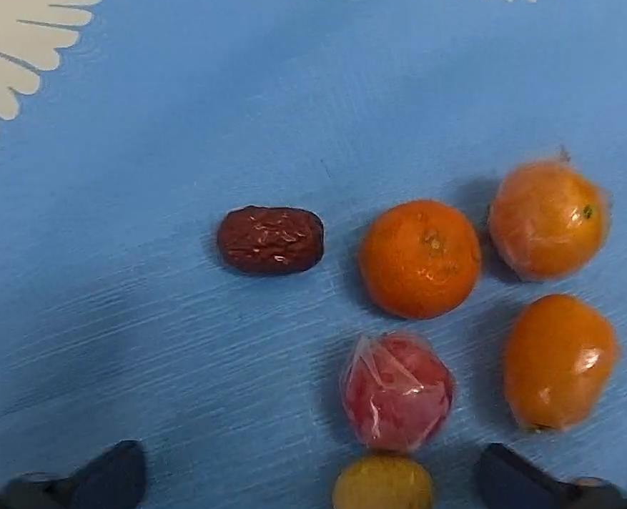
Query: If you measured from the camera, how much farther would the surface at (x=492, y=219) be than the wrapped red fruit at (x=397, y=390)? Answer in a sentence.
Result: The range offset of the surface at (x=492, y=219) beyond the wrapped red fruit at (x=397, y=390) is 0.027 m.
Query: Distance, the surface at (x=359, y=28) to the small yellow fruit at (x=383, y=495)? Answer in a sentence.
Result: The estimated distance from the small yellow fruit at (x=383, y=495) to the surface at (x=359, y=28) is 0.180 m.
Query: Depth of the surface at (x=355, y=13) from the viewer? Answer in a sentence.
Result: In camera coordinates, the surface at (x=355, y=13) has a depth of 0.216 m.
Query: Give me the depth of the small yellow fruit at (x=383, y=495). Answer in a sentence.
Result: The small yellow fruit at (x=383, y=495) lies at roughly 0.130 m from the camera.
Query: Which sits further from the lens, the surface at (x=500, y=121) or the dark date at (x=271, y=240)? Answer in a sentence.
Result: Measured from the camera, the farther of the dark date at (x=271, y=240) and the surface at (x=500, y=121) is the surface at (x=500, y=121).
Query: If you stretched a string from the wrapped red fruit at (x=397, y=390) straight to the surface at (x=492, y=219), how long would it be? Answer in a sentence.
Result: Between the wrapped red fruit at (x=397, y=390) and the surface at (x=492, y=219), the distance is 0.065 m.
